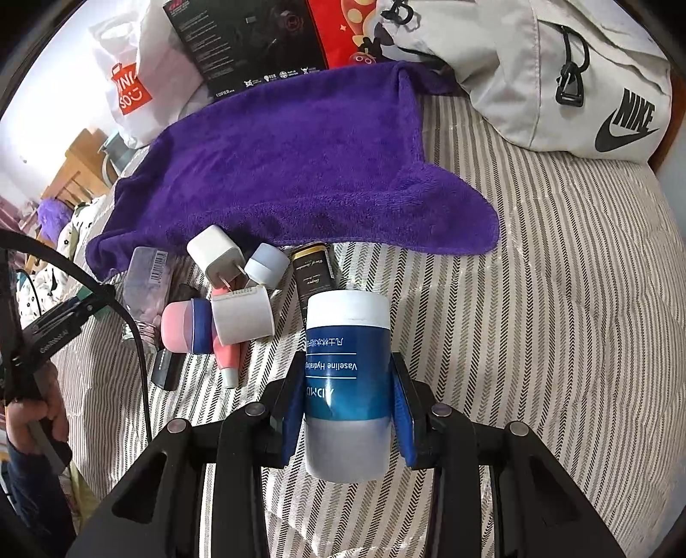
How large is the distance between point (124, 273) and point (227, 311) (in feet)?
0.676

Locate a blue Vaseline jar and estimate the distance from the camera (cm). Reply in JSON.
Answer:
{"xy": [347, 373], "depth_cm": 9.1}

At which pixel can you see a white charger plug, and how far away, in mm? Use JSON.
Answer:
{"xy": [216, 255], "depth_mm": 139}

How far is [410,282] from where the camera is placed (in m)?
0.146

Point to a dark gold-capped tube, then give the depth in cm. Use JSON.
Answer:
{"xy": [312, 274], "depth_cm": 14.9}

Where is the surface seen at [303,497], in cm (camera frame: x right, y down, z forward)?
(-2.4, 11.1, 11.0)

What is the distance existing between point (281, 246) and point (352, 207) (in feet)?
0.212

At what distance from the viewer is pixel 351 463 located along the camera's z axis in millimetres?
82

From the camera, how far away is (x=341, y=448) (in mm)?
83

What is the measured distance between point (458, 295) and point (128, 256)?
0.945 ft

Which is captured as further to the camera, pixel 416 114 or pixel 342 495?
pixel 416 114

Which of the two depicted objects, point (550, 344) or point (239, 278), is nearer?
point (550, 344)

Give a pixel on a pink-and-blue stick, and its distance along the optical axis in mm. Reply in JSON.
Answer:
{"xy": [186, 326], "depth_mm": 141}

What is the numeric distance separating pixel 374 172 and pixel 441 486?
7.25 inches

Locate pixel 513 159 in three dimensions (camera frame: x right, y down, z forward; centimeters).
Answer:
(13.7, -11.0, 16.8)

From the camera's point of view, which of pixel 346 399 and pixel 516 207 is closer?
pixel 346 399

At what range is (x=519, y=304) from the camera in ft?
0.419

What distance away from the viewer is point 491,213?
0.447 ft

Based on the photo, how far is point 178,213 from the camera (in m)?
0.214

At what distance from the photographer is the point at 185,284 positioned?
0.560ft

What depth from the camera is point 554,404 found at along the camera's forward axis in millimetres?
102
